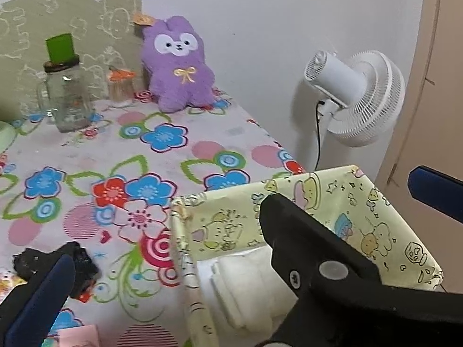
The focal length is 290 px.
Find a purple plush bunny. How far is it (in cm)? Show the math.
Pixel: (178, 64)
Edge pixels: (147, 72), (205, 57)
Apparent size = sqrt((205 - 147)^2 + (72 - 57)^2) = 60 px
Actual size: about 12.4 cm
Distance = focal length * actual size / apparent size = 290 * 12.4 / 60 = 59.9 cm
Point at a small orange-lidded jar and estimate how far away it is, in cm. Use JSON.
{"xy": [121, 85], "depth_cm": 57.7}
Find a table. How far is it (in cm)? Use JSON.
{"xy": [105, 163], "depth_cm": 44.8}
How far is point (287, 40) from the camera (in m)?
0.72
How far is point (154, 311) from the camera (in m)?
0.26
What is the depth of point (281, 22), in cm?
68.6
